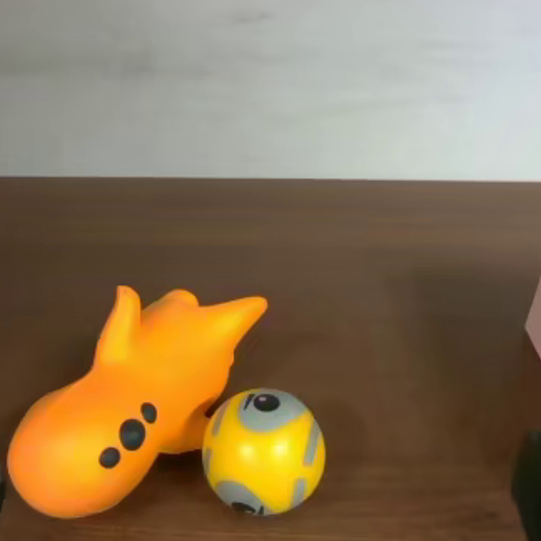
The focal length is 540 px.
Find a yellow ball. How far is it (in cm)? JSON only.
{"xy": [262, 449], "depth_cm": 23.5}
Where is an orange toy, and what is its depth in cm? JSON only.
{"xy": [124, 416], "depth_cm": 24.9}
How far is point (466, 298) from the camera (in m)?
0.417
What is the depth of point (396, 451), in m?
0.295
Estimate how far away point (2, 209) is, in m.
0.553
